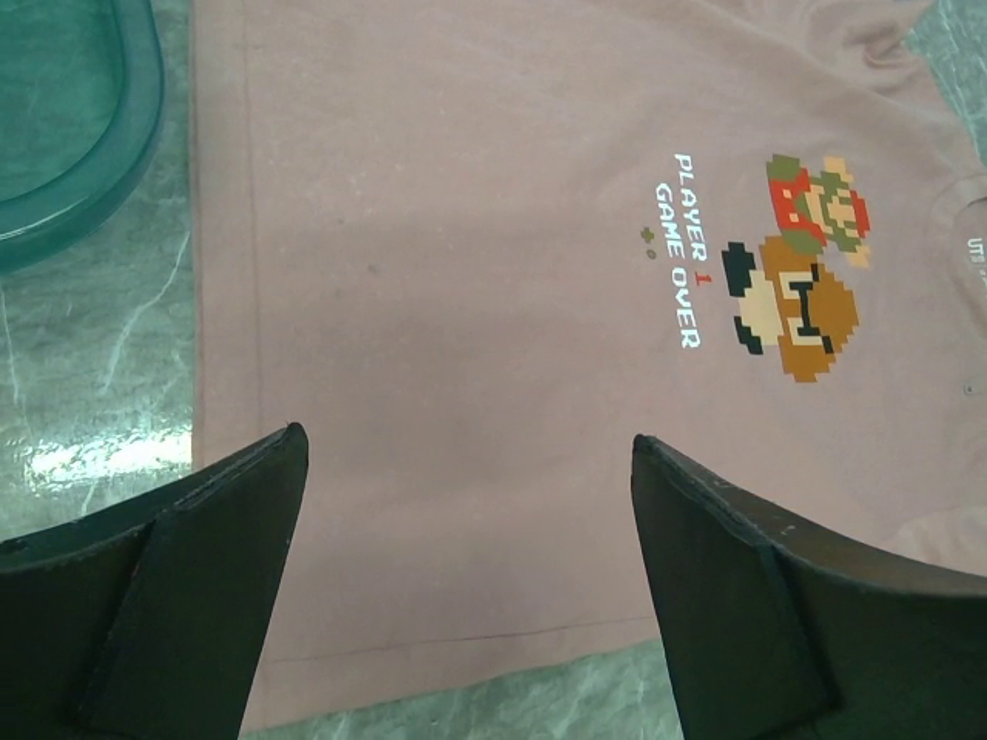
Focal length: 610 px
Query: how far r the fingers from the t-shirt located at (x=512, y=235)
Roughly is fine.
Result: approximately 24 centimeters
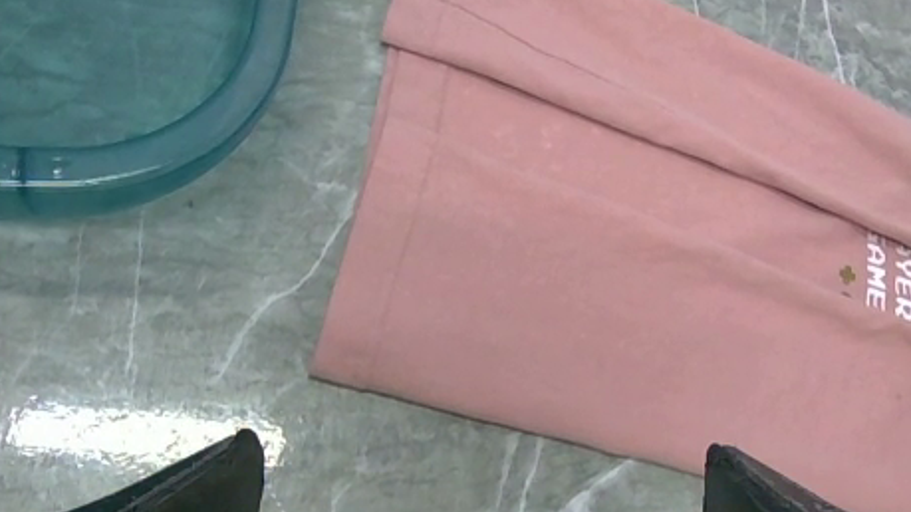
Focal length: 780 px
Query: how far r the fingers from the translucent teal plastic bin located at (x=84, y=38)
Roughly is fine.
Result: approximately 30 centimeters
